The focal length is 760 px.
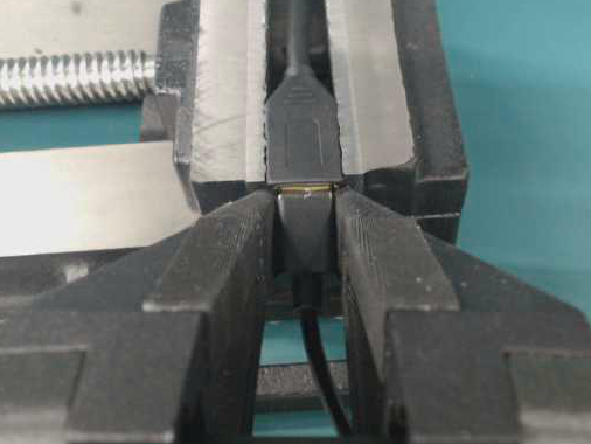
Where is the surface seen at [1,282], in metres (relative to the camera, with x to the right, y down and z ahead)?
(-0.075, 0.015, 0.195)

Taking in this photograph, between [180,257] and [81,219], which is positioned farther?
[81,219]

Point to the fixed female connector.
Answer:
(301, 134)

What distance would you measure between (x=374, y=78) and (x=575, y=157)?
0.103 m

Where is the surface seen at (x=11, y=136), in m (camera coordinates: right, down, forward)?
(-0.093, -0.028, 0.249)

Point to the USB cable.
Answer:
(306, 233)

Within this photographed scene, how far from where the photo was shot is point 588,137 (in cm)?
25.3

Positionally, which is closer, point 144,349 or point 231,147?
point 144,349

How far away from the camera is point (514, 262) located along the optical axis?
0.225 metres

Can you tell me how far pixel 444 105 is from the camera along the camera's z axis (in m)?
0.177

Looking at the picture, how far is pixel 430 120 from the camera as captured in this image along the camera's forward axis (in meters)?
0.174

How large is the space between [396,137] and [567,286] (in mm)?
87

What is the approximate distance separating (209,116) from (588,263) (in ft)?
0.409

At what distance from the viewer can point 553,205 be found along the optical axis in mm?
238

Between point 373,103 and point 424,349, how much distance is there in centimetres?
10.0

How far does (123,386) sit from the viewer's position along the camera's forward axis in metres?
0.075

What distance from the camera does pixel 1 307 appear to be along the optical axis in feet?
0.661

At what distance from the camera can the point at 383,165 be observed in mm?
163
